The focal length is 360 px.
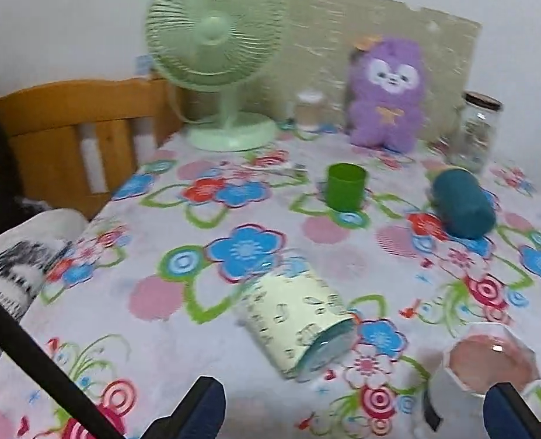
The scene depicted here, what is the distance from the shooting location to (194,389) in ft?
0.326

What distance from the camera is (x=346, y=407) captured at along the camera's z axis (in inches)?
8.86

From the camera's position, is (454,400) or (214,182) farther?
(214,182)

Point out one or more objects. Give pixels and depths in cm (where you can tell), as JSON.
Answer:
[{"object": "wooden chair", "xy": [74, 133], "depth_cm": 77.5}, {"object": "glass jar", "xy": [477, 130]}, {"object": "green desk fan", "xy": [219, 51], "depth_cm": 48.0}, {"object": "purple plush toy", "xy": [387, 92], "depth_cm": 58.1}, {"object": "small green cup", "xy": [346, 185], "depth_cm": 42.4}, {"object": "pale yellow patterned cup", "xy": [299, 323], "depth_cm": 22.1}]

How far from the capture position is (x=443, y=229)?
41.6cm

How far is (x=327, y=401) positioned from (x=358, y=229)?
22.5 cm

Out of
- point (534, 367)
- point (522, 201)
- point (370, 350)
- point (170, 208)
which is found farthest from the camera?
point (522, 201)

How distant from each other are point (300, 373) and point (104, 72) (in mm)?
773

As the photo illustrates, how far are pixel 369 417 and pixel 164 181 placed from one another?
0.423 metres

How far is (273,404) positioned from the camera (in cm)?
23.0

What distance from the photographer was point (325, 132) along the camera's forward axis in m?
0.691

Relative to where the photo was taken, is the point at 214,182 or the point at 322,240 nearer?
the point at 322,240

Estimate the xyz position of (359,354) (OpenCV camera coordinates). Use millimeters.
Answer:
(69, 107, 265)

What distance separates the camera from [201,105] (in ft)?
2.417

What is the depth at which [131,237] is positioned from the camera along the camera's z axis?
40.4 centimetres

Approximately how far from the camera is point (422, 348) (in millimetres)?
265

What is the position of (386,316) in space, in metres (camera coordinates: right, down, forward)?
(0.102, 0.086, 0.297)

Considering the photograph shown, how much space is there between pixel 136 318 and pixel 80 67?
69.6 centimetres
